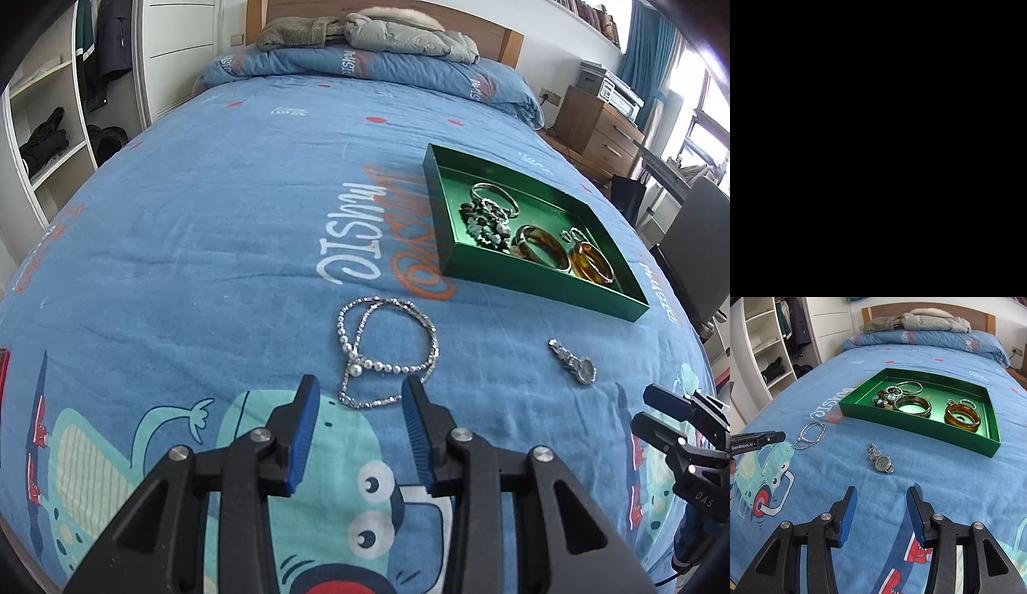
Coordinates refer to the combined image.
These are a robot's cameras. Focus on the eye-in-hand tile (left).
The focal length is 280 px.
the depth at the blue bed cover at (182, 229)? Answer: 8.9 inches
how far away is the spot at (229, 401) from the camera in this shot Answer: 5.9 inches
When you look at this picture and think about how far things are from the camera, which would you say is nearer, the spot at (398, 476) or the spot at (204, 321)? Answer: the spot at (398, 476)
